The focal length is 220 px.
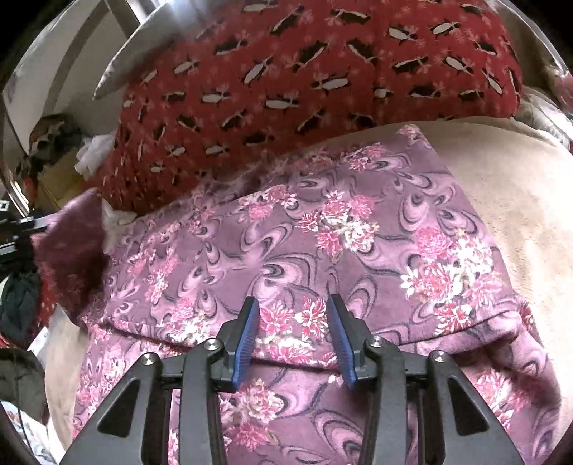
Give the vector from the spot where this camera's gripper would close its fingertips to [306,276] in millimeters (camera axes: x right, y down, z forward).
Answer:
(9, -17, 2)

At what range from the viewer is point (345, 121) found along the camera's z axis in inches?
11.10

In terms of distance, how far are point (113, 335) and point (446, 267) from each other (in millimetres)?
288

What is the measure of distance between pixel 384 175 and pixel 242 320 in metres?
0.141

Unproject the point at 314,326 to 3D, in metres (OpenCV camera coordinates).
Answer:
(0.014, 0.044, 0.111)

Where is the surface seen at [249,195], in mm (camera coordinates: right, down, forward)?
(-39, -47, 209)

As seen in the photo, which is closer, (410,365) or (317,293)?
(410,365)

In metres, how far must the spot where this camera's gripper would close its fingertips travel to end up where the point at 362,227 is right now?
0.066

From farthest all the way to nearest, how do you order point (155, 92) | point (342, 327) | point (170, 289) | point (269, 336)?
point (155, 92)
point (170, 289)
point (269, 336)
point (342, 327)

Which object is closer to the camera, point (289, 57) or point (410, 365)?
point (410, 365)

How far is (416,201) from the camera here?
0.126 m

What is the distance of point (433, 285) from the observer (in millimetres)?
94

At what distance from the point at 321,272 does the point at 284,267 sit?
0.025m

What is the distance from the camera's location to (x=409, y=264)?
0.108m

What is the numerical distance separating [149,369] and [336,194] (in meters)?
0.161

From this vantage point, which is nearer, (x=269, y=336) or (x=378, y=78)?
(x=269, y=336)

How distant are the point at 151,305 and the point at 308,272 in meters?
0.142

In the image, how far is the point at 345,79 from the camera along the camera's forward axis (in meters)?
0.233

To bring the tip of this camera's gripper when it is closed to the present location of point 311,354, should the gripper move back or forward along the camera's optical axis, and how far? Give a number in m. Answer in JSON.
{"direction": "back", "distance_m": 0.028}

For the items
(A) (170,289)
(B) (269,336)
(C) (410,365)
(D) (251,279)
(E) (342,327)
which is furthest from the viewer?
(A) (170,289)

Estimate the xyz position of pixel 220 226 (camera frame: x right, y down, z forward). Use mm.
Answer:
(-63, -16, 194)

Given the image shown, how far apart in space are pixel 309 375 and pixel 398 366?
0.168 feet

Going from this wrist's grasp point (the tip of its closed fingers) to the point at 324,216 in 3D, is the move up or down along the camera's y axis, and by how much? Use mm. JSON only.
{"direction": "up", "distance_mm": 56}

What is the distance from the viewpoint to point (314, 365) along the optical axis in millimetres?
97

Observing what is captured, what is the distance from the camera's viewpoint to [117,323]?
162mm

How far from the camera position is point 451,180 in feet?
0.387

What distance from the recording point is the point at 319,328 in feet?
0.359
